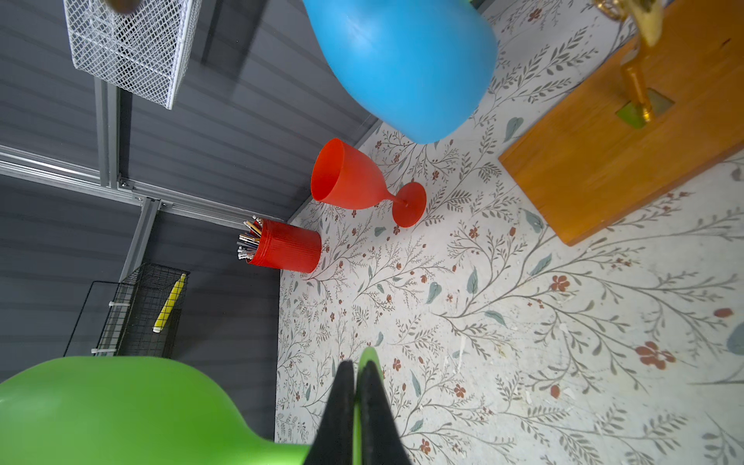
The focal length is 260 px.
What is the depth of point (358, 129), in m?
0.635
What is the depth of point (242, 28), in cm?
42.9
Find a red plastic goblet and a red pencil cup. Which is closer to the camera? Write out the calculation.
Red plastic goblet: at (347, 183), depth ~ 32.7 cm
Red pencil cup: at (290, 246), depth ~ 60.8 cm
Compare the depths: 32.7 < 60.8
Answer: red plastic goblet
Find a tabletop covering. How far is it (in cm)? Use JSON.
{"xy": [556, 354], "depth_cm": 24.9}
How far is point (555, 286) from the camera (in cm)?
26.1
